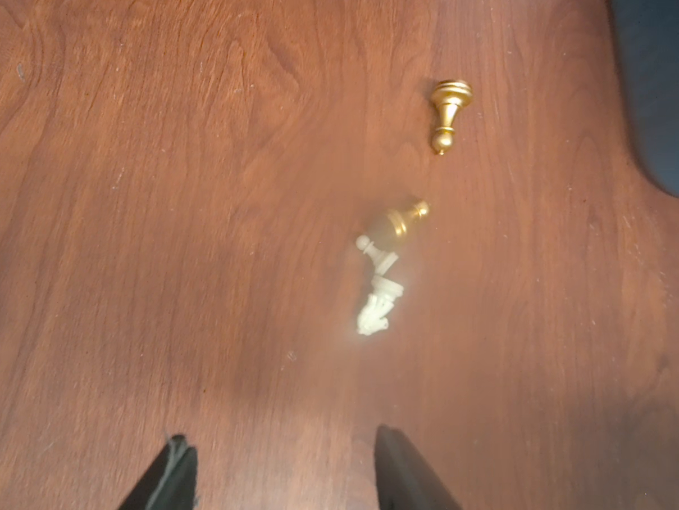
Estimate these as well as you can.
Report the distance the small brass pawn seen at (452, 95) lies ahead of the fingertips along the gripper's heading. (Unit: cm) Approx. 19.2 centimetres
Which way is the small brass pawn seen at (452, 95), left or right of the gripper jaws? Right
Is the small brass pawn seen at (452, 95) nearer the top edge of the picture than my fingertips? Yes
